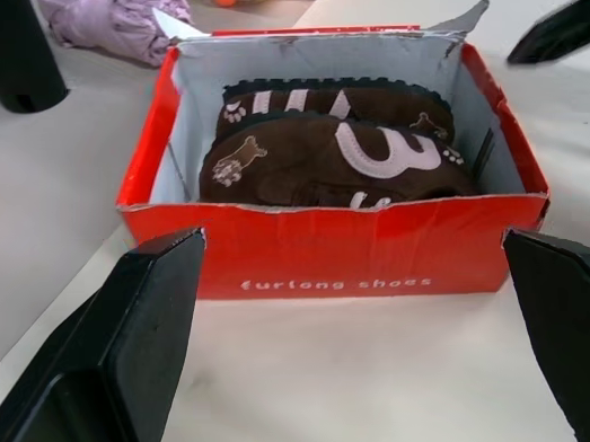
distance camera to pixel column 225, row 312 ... 0.239 m
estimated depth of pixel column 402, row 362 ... 0.215 m
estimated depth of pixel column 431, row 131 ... 0.240 m
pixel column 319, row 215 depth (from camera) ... 0.185 m
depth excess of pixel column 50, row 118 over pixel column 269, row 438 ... 0.164 m
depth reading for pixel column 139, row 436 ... 0.067 m
